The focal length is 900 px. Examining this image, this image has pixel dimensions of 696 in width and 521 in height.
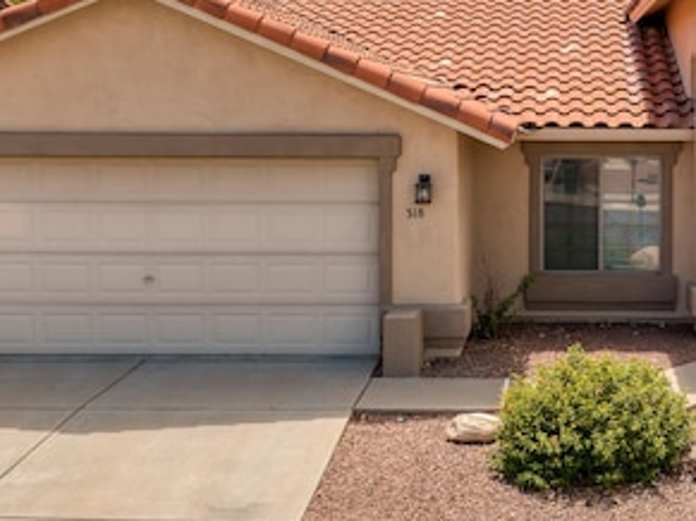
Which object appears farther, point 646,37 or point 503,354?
point 646,37

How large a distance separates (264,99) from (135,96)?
1.46 meters

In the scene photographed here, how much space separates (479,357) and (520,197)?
2.62m

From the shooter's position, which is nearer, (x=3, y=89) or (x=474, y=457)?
(x=474, y=457)

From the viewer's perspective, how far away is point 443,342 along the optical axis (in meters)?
10.4

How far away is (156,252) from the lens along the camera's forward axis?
10893 millimetres

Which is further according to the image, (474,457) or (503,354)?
(503,354)

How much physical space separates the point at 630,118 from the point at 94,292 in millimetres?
6901

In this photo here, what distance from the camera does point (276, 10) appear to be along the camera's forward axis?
13.2 meters

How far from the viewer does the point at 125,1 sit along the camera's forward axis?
10297mm

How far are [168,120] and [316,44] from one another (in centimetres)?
196

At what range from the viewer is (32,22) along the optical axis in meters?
10.3

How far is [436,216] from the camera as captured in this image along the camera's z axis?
1020cm

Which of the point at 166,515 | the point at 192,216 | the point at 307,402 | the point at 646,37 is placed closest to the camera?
the point at 166,515

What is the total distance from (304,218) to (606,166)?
13.9 ft

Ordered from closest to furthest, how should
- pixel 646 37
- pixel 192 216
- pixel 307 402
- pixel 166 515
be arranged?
1. pixel 166 515
2. pixel 307 402
3. pixel 192 216
4. pixel 646 37

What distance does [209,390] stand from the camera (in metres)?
9.69

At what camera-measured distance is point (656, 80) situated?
11.9 metres

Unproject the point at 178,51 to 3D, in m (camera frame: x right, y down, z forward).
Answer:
(-1.89, -2.38, 10.37)

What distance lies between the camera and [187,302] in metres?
10.9

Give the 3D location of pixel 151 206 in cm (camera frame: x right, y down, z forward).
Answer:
(-224, -65, 1085)

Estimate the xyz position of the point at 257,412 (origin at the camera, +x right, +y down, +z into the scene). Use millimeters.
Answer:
(-836, 1437, 8941)

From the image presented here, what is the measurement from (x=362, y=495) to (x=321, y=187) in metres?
4.42
